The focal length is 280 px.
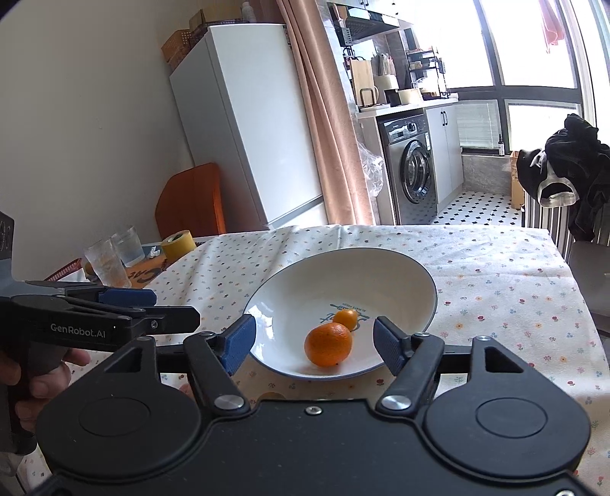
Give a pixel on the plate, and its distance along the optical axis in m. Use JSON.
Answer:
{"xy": [427, 284], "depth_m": 0.274}

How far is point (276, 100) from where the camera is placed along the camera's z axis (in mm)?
1046

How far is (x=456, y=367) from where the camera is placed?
81 millimetres

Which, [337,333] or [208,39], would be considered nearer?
[337,333]

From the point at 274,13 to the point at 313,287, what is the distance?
1.334 metres

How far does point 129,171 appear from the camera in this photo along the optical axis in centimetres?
114.6

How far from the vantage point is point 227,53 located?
2.793 feet

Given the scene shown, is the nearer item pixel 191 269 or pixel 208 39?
pixel 191 269

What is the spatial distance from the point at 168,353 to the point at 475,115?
2.897 metres

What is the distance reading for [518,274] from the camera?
28.2cm

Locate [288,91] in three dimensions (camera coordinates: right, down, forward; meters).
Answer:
(-0.105, -0.683, 1.072)

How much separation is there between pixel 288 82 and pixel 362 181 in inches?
23.06

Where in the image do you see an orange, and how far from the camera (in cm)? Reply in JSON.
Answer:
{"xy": [328, 344], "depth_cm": 23.2}

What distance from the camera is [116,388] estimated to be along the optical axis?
0.172 feet

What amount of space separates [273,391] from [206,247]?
18.18 inches

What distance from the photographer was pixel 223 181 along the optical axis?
1206 mm

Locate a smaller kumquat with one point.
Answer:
[346, 319]

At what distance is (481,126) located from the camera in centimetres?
213.7

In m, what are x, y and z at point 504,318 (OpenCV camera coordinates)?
(0.195, 0.067, 0.236)

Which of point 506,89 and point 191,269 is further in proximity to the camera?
point 506,89
